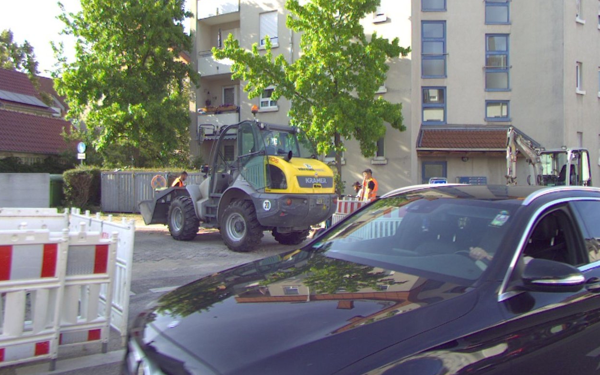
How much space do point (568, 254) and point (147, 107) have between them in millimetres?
17021

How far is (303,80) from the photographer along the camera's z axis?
14296mm

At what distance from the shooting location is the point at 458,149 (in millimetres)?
19879

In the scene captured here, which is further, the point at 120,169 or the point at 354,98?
the point at 120,169

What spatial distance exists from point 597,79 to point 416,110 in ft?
26.6

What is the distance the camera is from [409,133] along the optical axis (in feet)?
61.7

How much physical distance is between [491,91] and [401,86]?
4.76 m

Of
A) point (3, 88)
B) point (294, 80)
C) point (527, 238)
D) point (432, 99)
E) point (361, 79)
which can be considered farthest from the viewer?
point (3, 88)

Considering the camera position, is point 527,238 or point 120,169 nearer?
point 527,238

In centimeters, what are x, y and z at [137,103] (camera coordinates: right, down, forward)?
(-638, -315, 1799)

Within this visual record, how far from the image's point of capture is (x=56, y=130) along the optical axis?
2554 centimetres

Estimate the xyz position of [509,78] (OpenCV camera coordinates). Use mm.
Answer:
(8980, -4533, 20772)

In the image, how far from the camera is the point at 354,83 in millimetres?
15814

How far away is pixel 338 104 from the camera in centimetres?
1542

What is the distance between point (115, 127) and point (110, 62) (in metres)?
3.12

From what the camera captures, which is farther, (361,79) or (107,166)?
(107,166)

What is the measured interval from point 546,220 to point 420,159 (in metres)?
18.3

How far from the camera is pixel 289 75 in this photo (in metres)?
14.5

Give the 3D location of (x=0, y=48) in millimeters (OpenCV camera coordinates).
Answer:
(-24466, -10870, 36507)

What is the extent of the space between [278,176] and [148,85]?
13.2 meters

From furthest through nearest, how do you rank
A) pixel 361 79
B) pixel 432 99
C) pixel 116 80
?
pixel 432 99 → pixel 116 80 → pixel 361 79

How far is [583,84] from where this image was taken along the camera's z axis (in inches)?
798

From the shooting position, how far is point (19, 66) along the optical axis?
40402mm
